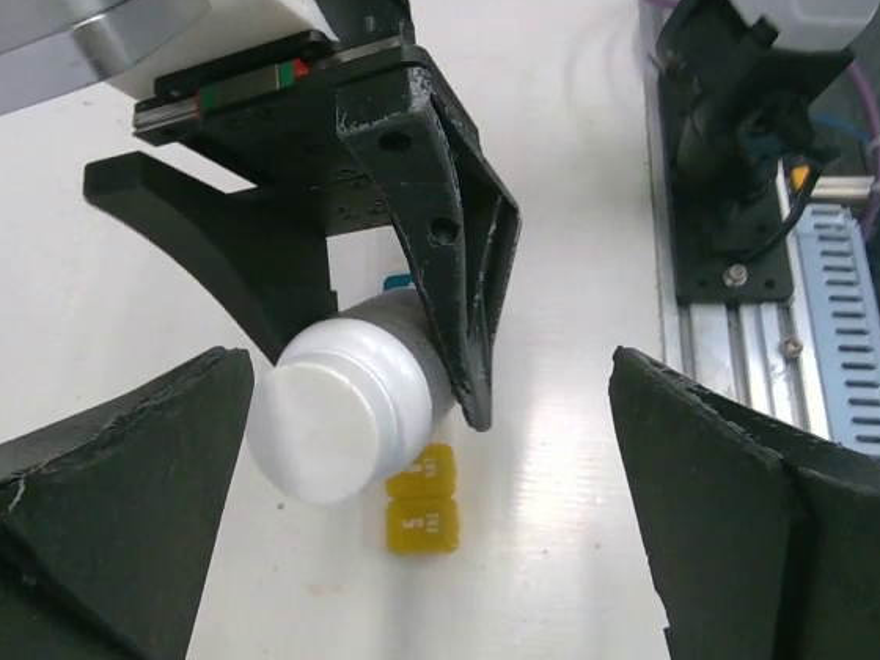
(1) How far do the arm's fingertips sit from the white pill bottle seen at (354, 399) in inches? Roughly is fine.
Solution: 1 inch.
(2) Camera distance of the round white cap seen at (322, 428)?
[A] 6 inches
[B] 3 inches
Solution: [A]
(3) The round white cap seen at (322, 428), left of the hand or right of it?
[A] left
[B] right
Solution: [A]
